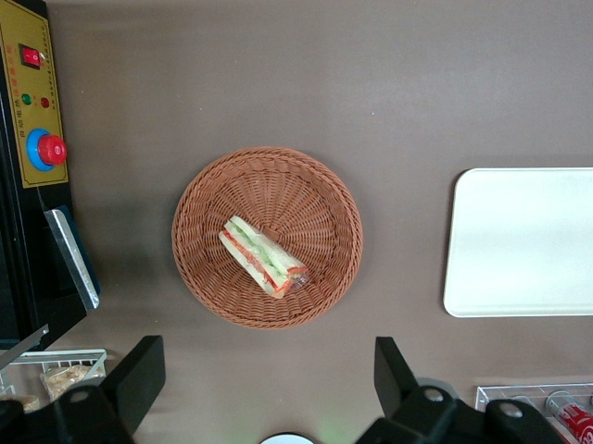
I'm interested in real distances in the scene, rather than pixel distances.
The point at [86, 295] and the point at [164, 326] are 6.9 inches apart.
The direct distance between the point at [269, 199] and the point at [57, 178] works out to 12.4 inches.
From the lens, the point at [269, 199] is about 22.5 inches away.
